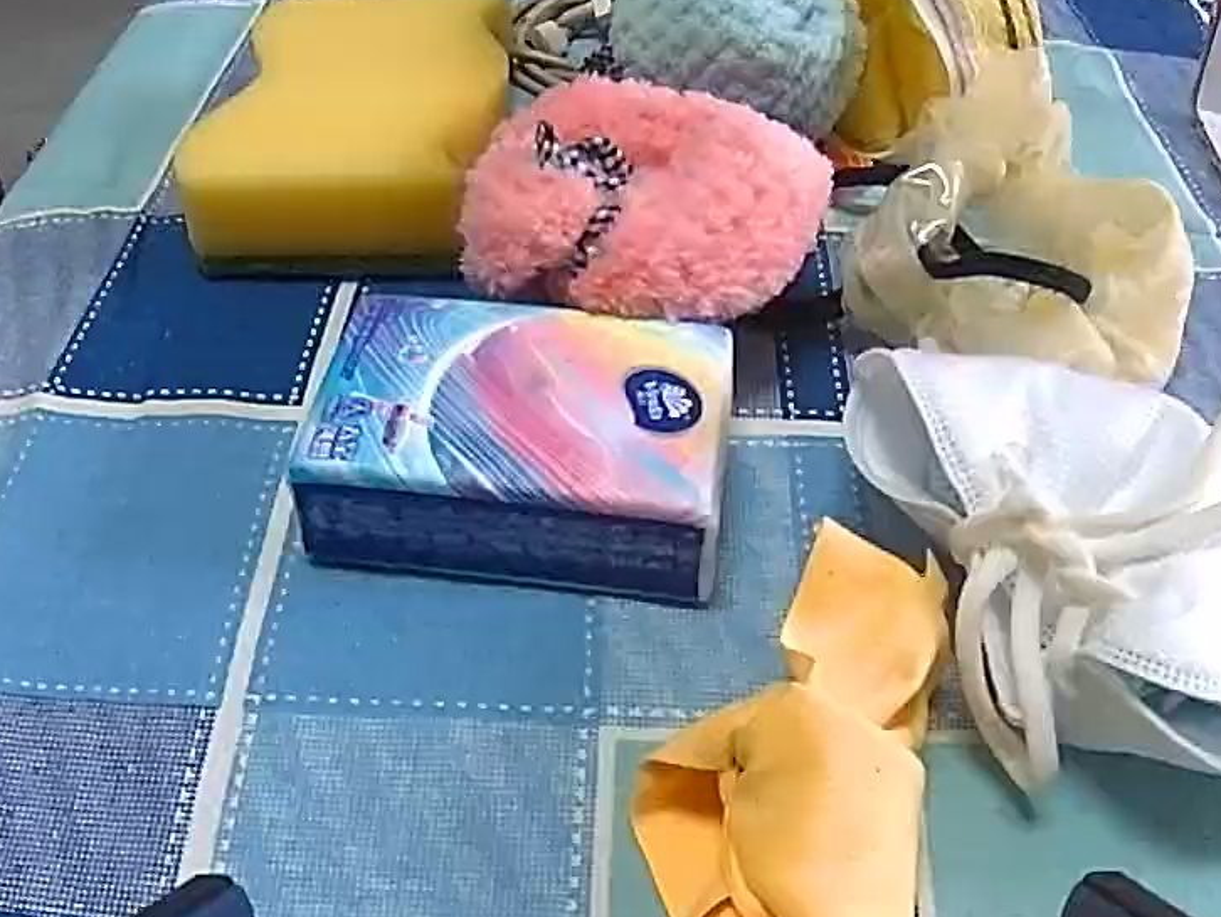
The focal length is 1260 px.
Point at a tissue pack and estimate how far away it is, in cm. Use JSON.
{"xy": [525, 446], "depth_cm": 20.6}
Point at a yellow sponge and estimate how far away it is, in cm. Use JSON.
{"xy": [340, 127], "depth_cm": 25.8}
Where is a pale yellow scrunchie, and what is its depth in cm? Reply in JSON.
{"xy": [1038, 244], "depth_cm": 24.8}
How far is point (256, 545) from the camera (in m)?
0.216
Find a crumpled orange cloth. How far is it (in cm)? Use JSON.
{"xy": [803, 884], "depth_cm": 16.2}
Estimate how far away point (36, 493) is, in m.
0.220
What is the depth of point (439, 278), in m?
0.263
